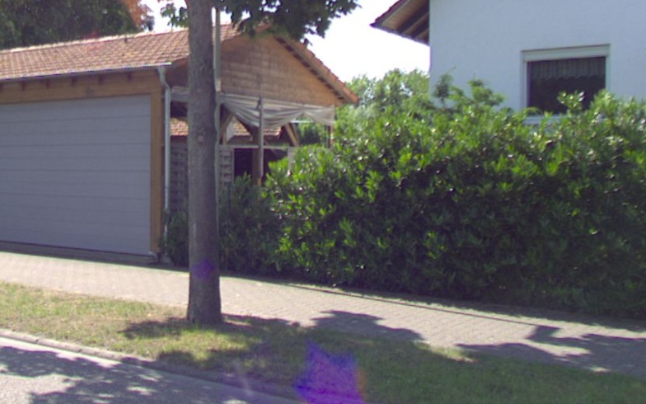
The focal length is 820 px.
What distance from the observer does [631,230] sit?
379 inches

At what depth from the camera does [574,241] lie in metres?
9.64

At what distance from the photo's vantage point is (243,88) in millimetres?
14929

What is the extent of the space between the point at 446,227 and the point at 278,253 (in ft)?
7.59

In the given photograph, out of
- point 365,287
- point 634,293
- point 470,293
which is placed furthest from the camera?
point 365,287

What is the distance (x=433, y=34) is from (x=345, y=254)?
24.9 ft

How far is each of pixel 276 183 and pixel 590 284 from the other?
4079 mm

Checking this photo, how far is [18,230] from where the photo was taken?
14.8 meters

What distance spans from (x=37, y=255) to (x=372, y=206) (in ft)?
21.2

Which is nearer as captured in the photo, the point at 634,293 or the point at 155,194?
the point at 634,293

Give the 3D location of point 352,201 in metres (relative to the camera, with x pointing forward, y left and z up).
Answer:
(10.90, -0.33, 0.01)

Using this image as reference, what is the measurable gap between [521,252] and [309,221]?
2.72 m

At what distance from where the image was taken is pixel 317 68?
54.7ft

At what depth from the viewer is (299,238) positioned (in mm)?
11406

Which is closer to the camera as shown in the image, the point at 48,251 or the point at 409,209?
the point at 409,209

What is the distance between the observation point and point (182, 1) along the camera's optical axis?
7.80 meters

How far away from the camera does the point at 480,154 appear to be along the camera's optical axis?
1016 centimetres

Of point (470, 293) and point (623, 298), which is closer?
point (623, 298)

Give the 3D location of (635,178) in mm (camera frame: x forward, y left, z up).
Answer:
(9333, -3101, 261)

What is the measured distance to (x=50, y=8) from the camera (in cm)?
3193

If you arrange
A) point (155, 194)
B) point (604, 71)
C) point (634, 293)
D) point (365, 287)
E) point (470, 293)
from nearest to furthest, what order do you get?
point (634, 293) < point (470, 293) < point (365, 287) < point (155, 194) < point (604, 71)

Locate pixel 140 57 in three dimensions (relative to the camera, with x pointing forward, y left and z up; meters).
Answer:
(13.80, 3.10, 2.42)

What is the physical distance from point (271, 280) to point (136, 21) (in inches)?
1394
